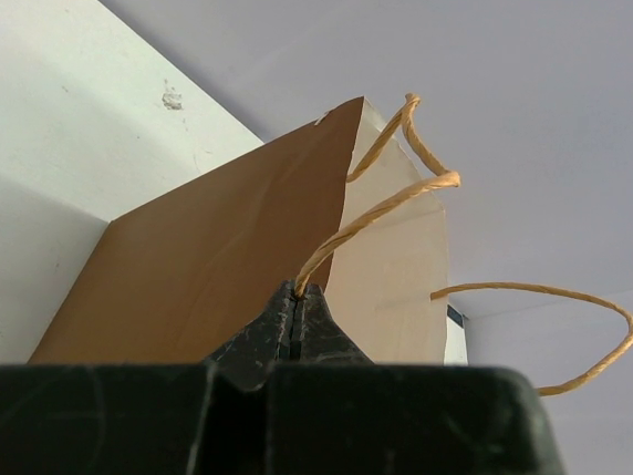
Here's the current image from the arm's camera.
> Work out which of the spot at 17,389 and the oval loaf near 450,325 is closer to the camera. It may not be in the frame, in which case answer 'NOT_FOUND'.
NOT_FOUND
> Say how far the spot at 43,91 is from the spot at 235,203. Report lengths in cm. Digits only.
26.0
> Depth of the spot at 375,172 minus depth of the spot at 52,385? Report lengths in cm. Digits only.
20.9
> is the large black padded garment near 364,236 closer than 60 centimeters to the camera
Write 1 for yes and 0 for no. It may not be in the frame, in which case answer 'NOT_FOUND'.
NOT_FOUND
> So how far away from us is the tall brown kraft paper bag near 216,262 in this picture? Report lengths in cm. Digits only. It may not be in the frame, in which case answer 'NOT_FOUND'.
22.9
